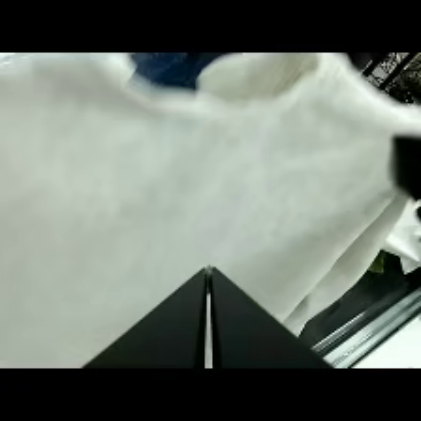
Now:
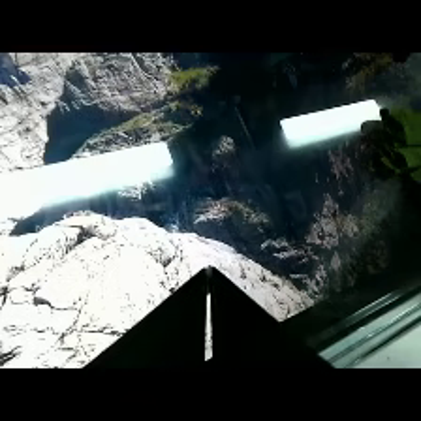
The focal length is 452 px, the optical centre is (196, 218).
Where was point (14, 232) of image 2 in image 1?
out of view
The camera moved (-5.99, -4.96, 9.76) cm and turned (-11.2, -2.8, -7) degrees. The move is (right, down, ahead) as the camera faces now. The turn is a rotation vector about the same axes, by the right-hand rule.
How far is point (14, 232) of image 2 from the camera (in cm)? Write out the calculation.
Same point in image 1: out of view, so can't triangulate
Estimated depth: about 52.8 cm
